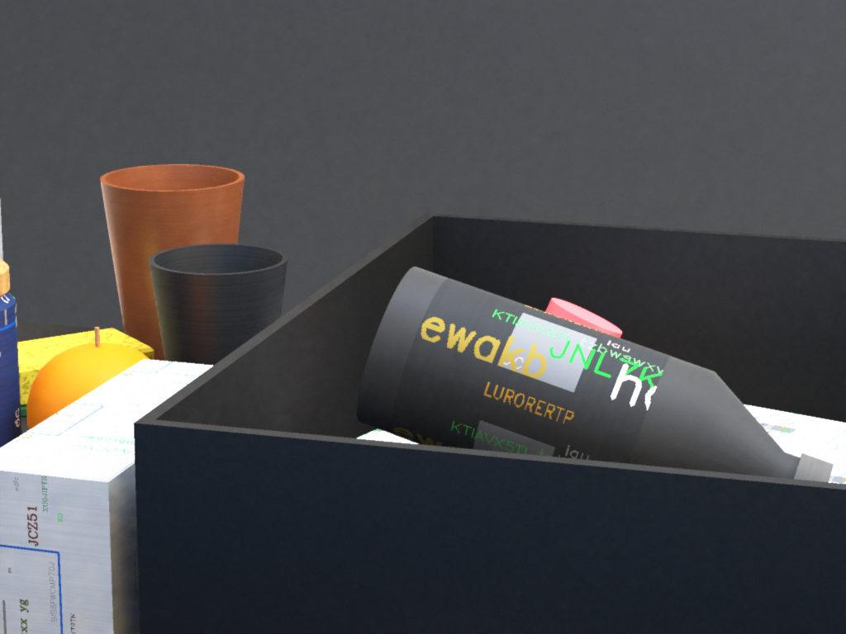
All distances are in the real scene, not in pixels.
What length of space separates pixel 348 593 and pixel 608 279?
39.6 cm

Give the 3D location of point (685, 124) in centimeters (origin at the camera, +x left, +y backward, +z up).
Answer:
(-19.5, -156.9, 14.4)

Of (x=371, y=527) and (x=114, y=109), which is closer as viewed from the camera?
(x=371, y=527)

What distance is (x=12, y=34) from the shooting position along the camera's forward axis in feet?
5.535

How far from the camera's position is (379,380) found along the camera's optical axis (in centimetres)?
83.4

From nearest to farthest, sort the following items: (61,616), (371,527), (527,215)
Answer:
1. (371,527)
2. (61,616)
3. (527,215)

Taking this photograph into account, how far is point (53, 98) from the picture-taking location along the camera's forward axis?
1692 mm

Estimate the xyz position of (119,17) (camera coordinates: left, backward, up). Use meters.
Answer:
(0.239, -1.661, 0.236)

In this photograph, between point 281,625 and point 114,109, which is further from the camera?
point 114,109

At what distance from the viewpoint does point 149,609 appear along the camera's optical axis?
2.638 feet

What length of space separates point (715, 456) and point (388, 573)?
0.455 ft

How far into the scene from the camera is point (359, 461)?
765 mm

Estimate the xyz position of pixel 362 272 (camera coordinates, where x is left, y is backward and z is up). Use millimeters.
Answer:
(30, -1032, 22)

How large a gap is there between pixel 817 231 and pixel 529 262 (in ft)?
1.585

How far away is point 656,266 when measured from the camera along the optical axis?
1124 mm

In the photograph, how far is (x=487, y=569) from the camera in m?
0.761

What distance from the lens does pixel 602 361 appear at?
0.826m

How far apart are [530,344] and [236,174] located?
0.526 m

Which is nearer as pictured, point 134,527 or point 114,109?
point 134,527

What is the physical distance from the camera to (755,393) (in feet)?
3.694

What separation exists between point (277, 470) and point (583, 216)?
0.860 meters

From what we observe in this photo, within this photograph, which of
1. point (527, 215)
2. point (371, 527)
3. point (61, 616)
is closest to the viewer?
point (371, 527)

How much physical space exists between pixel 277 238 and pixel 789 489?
38.89 inches
